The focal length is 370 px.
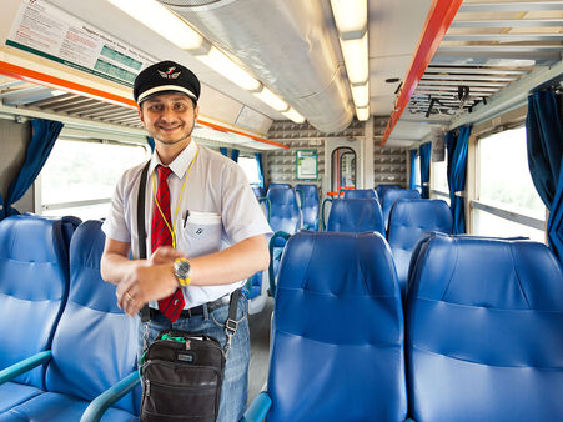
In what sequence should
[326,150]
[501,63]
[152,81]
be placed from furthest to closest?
[326,150]
[501,63]
[152,81]

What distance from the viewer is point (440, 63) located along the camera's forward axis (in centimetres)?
240

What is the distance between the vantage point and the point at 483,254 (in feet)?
5.54

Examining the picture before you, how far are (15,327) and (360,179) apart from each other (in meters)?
9.23

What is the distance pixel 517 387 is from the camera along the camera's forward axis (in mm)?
1628

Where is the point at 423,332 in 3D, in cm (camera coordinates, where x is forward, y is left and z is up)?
(175, -64, -55)

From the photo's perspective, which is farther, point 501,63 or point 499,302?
point 501,63

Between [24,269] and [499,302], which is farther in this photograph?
[24,269]

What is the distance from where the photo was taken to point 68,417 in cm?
217

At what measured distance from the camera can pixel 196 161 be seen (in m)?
1.29

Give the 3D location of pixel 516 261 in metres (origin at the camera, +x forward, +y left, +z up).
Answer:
(1.65, -0.99, -0.21)

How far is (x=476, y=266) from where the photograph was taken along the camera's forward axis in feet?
5.52

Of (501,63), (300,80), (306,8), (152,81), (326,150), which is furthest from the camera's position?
(326,150)

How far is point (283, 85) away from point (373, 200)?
1.87 metres

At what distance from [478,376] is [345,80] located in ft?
17.9

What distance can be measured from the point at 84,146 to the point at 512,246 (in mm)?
4677

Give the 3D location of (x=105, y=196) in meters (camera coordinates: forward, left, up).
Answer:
(4.70, 2.29, 0.19)

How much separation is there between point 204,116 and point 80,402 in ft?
12.8

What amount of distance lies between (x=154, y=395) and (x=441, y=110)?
4.48 meters

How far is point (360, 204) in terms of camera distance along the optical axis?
4.37 metres

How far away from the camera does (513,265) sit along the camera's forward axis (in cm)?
165

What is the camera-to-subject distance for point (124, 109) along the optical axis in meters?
3.80

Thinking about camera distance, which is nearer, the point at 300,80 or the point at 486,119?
the point at 300,80
